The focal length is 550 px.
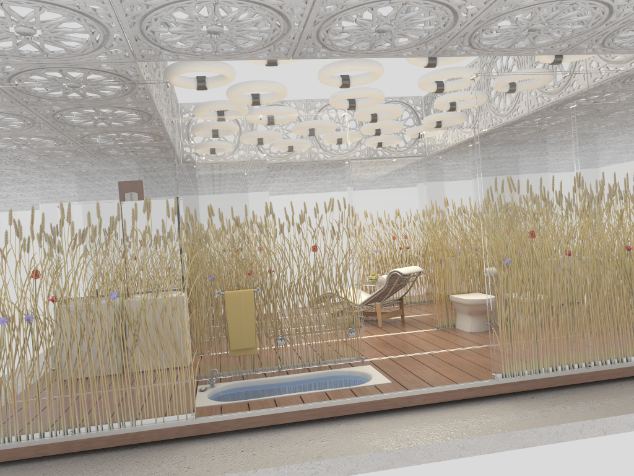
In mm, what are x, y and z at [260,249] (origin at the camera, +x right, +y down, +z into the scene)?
(-572, 116, 5547)

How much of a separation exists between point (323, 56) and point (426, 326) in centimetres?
426

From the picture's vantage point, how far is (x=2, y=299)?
3.96 meters

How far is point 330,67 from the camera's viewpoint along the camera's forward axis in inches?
222

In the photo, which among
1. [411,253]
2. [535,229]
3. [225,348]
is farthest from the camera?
[411,253]

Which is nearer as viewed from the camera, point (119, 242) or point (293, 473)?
point (293, 473)

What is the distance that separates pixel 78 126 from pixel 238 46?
133 cm

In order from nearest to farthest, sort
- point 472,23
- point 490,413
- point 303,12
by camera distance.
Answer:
point 303,12
point 472,23
point 490,413

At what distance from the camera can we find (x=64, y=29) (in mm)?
3580

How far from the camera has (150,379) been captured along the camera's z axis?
414 centimetres

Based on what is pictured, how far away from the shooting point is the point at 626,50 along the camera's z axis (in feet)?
16.2

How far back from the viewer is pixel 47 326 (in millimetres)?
4017

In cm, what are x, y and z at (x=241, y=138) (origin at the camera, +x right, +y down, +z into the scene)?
(-76, -100, 553)

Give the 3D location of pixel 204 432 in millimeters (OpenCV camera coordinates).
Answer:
(-864, 1493, 4223)

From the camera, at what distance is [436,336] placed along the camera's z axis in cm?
679

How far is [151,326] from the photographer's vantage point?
415 cm

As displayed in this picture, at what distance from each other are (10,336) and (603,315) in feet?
15.8

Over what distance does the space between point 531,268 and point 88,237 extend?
3.61 m

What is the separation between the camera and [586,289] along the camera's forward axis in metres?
4.80

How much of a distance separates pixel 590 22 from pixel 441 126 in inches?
196

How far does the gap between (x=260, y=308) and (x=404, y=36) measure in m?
2.90

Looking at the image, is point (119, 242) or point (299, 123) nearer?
point (119, 242)

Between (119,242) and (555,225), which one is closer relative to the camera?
(119,242)
